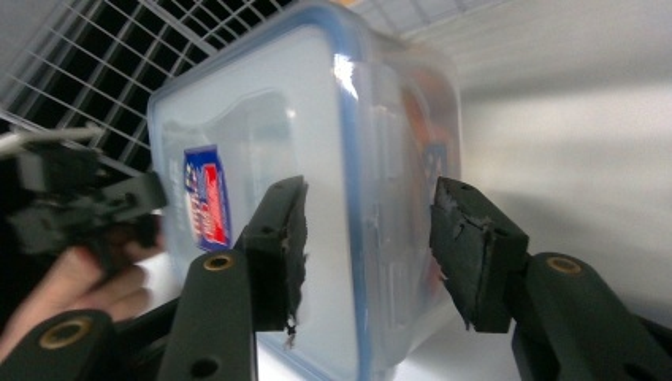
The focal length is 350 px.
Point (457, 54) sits 8.0 in from the camera.
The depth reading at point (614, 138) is 5.0 in.
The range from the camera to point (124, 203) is 8.6 in.
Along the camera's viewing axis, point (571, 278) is 2.5 in out.
